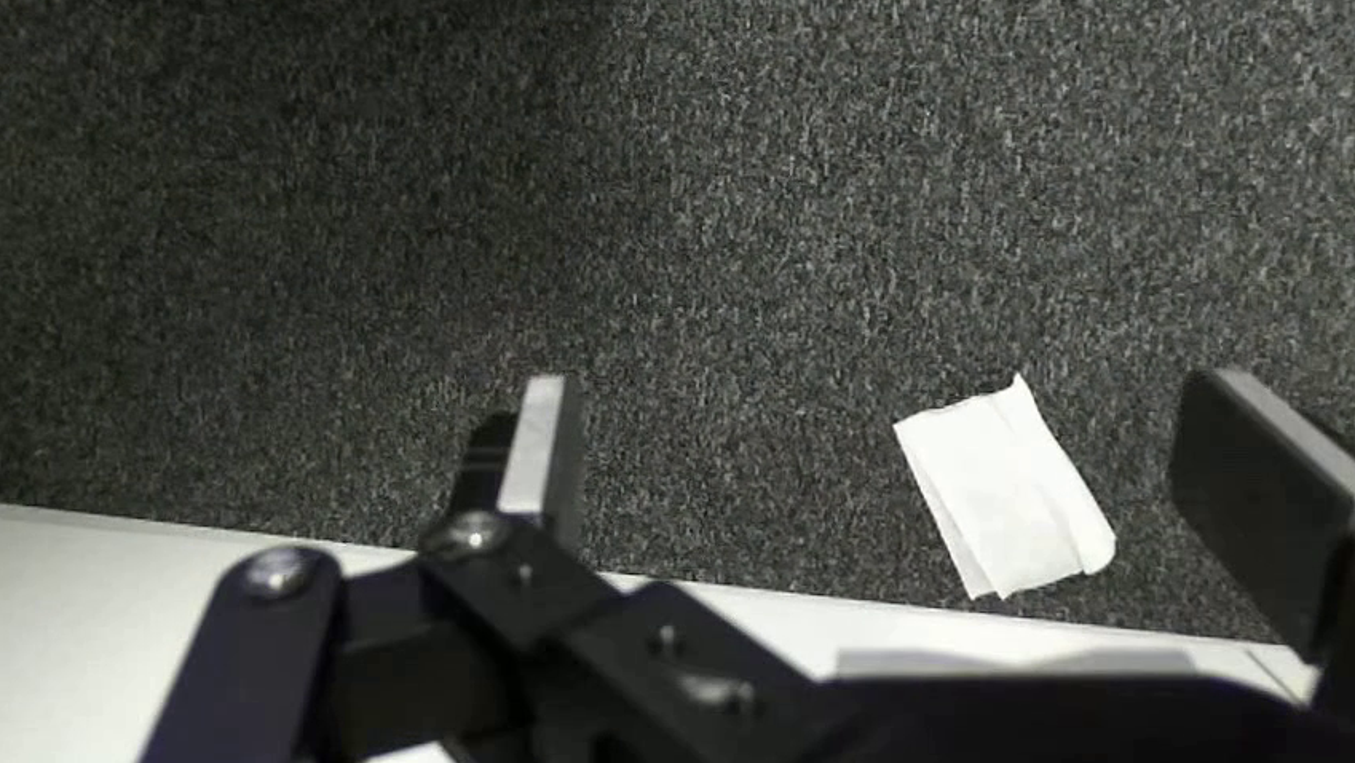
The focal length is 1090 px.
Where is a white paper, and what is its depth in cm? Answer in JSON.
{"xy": [1017, 514], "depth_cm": 103.9}
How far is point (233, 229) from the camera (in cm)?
104.7
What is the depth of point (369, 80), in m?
1.021
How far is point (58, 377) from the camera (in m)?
1.075
